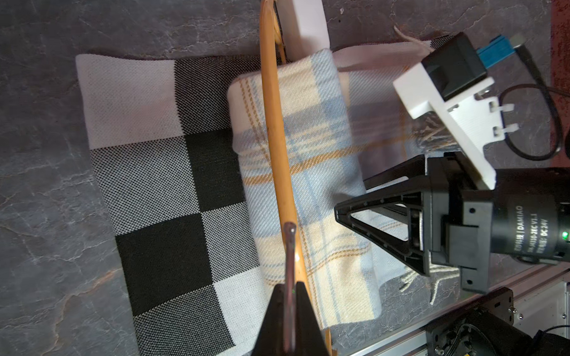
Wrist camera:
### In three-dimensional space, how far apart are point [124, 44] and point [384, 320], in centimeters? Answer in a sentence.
distance from point [124, 44] to point [384, 320] is roughly 44.9 centimeters

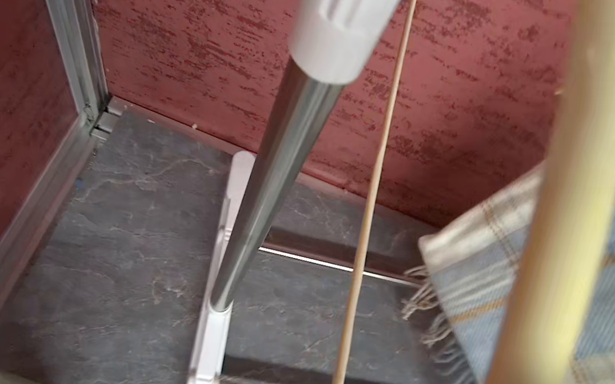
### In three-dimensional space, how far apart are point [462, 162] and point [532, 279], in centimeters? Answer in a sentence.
distance from point [462, 162] to point [532, 279] is roughly 47.3 centimeters

